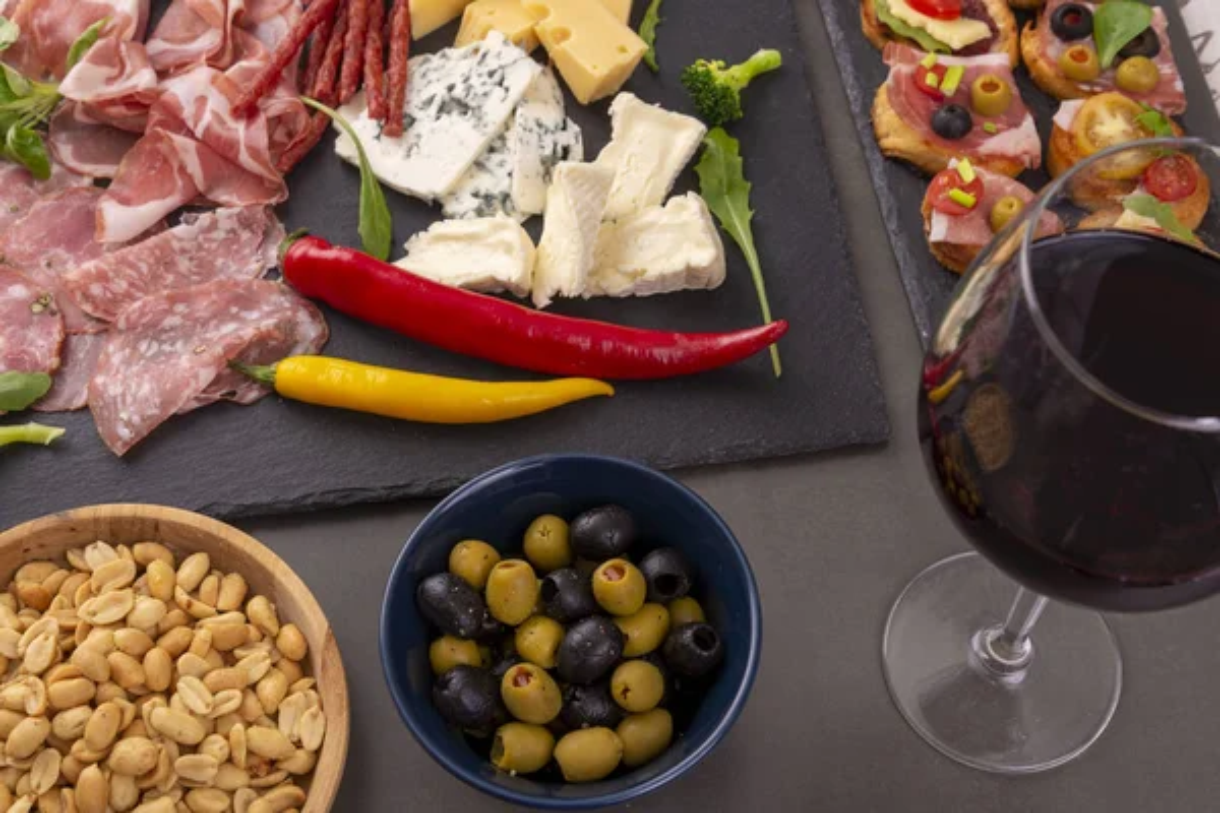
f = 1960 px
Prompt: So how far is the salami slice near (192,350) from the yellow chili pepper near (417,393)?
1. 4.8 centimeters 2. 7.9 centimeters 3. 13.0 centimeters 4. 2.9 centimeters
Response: 2

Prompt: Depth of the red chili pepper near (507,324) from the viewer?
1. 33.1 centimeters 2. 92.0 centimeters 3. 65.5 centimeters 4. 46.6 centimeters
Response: 3

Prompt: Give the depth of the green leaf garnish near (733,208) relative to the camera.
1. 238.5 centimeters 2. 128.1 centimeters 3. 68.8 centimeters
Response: 3

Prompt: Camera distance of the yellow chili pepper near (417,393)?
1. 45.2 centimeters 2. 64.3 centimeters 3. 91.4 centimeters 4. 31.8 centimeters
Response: 2

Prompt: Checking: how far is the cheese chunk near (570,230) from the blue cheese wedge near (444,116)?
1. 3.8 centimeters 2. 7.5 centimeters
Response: 2

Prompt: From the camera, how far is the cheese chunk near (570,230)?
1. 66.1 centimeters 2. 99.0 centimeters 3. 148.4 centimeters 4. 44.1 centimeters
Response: 1

